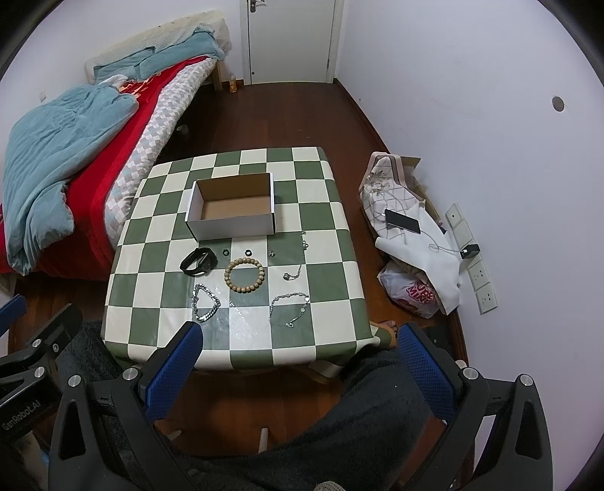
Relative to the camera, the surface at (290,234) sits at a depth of 49 cm.
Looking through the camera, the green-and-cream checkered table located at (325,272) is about 46 cm away.
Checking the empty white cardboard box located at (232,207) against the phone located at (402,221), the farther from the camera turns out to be the phone.
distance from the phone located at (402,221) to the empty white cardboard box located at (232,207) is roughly 63 cm
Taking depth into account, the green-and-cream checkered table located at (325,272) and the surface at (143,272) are 39 cm apart.
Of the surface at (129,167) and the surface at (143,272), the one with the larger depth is the surface at (129,167).
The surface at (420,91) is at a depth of 79 cm.
